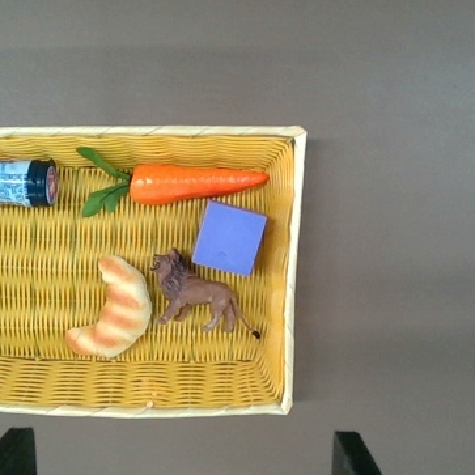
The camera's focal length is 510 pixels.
Which way must you shift to be aligned with the purple block: left or right? -> right
Does the carrot @ (151, 183) appear on the left or right relative to the tool tip? -> left
Up or down in the image to point at the carrot @ (151, 183)? -> up
How far does the carrot @ (151, 183) lie from the point of view of this shot (cm)? A rough figure will do. Number only. -> 51
